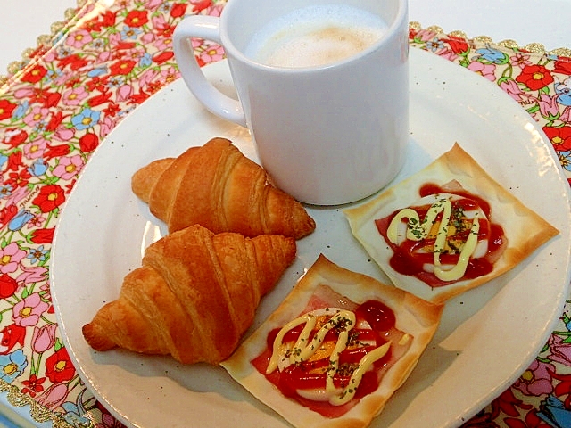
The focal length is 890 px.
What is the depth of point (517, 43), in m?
0.50
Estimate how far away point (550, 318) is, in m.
0.36
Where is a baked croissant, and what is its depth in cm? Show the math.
Location: (193, 294)
Edge pixels: (89, 344), (294, 244)
Apparent size = √((294 - 89)² + (344 - 244)²) = 228 px
True size ≈ 9.8 cm
Distance = focal length · true size / apparent size = 890 · 9.8 / 228 = 38.3 cm
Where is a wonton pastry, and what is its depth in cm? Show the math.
Location: (453, 233)
Edge pixels: (353, 233), (551, 226)
Apparent size = √((551 - 353)² + (233 - 226)²) = 198 px
True size ≈ 8.9 cm
Distance = focal length · true size / apparent size = 890 · 8.9 / 198 = 40.0 cm
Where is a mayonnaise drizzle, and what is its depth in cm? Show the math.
Location: (315, 343)
Edge pixels: (281, 329), (367, 370)
Apparent size = √((367 - 281)² + (370 - 329)²) = 95 px
True size ≈ 4.0 cm
Distance = focal length · true size / apparent size = 890 · 4.0 / 95 = 37.5 cm
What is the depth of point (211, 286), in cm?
38.1
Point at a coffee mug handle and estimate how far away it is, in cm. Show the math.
Location: (194, 69)
Edge pixels: (184, 19), (227, 119)
Apparent size = √((227 - 184)² + (119 - 19)²) = 109 px
True size ≈ 5.5 cm
Distance = focal length · true size / apparent size = 890 · 5.5 / 109 = 44.9 cm
